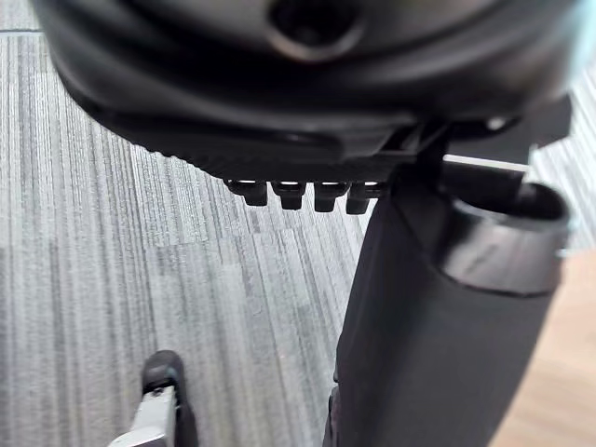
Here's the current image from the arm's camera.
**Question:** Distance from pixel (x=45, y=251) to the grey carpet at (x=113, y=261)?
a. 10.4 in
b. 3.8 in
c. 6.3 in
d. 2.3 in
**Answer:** b

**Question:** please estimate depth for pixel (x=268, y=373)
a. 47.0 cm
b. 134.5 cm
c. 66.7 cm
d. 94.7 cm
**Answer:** a

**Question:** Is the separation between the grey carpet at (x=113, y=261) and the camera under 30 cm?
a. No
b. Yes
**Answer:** a

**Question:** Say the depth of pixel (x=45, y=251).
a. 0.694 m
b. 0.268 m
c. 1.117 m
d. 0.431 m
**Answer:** d

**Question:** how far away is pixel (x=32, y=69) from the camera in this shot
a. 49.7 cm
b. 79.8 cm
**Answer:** a

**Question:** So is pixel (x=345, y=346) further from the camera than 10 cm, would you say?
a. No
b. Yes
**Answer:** a

